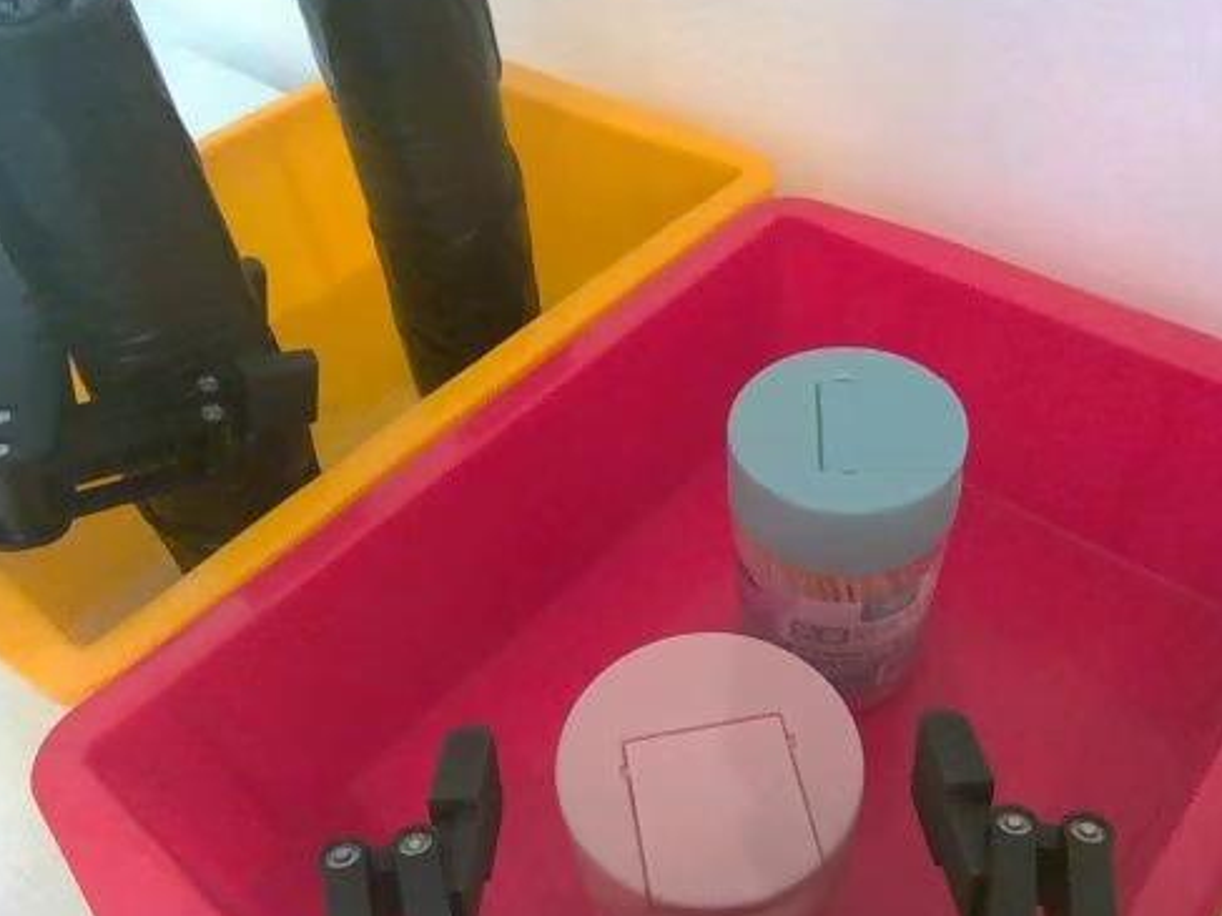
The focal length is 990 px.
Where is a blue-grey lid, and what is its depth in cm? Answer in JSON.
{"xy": [849, 437], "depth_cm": 19.9}
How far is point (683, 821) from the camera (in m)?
0.149
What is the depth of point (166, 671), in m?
0.192
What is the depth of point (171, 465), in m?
0.225
